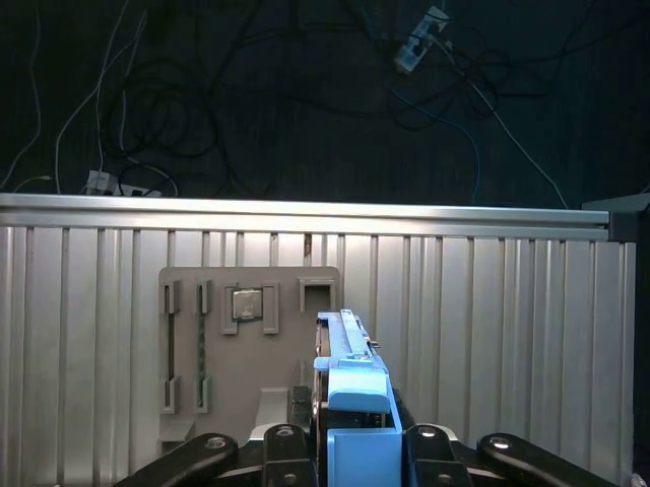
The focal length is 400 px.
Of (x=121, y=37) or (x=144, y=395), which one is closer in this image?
(x=144, y=395)

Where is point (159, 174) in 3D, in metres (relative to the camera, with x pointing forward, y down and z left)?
(1.273, -0.238, 0.526)

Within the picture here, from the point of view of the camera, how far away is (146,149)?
1.271m

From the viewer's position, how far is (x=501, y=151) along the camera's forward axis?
1347 millimetres

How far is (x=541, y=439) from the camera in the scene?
1.635ft

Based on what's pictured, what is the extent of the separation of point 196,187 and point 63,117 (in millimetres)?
475

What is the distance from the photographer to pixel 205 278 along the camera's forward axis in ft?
1.494

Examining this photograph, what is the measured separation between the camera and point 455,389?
49.2 cm

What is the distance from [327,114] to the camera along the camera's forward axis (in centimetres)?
130.3

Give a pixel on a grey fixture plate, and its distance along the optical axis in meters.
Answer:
(249, 350), 0.463 meters

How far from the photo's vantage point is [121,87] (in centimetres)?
126.7

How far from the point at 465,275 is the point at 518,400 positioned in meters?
0.171

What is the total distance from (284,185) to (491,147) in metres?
0.703

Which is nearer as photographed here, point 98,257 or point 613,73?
point 98,257

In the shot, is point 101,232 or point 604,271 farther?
point 604,271

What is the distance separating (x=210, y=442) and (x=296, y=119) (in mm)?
1282

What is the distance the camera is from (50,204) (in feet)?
1.500

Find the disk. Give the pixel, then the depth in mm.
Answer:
(350,380), 119 mm

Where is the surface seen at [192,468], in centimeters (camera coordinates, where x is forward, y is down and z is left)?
(9.4, 5.2, 3.2)
